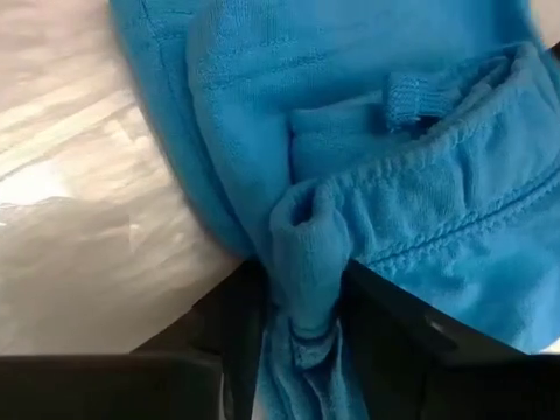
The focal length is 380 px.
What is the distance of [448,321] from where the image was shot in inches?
2.75

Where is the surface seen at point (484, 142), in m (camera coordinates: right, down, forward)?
(0.060, -0.020, 0.113)

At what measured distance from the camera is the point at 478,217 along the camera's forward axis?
113 mm

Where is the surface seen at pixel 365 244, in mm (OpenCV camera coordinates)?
(22, 9, 99)

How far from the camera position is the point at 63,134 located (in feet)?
0.280

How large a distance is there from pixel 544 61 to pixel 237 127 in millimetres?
121

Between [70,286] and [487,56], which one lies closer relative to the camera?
[70,286]

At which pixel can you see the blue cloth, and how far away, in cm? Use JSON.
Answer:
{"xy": [377, 175], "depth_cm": 10.1}

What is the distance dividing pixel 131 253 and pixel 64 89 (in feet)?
0.137

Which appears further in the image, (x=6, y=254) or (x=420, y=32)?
(x=420, y=32)

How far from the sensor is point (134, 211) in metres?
0.092

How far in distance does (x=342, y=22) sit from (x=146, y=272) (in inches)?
3.67

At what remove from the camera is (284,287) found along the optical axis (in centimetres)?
9.0

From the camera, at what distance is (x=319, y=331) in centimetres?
9.0

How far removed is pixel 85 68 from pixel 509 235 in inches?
5.05

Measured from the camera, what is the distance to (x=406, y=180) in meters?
0.103

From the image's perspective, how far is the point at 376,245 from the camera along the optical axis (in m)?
0.101
